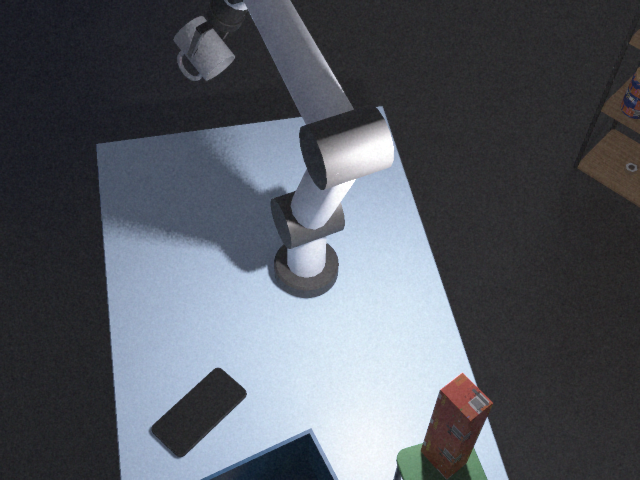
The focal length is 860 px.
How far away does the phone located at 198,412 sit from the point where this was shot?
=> 1.45 metres
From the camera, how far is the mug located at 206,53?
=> 1.75 metres
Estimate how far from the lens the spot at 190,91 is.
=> 2.76 metres
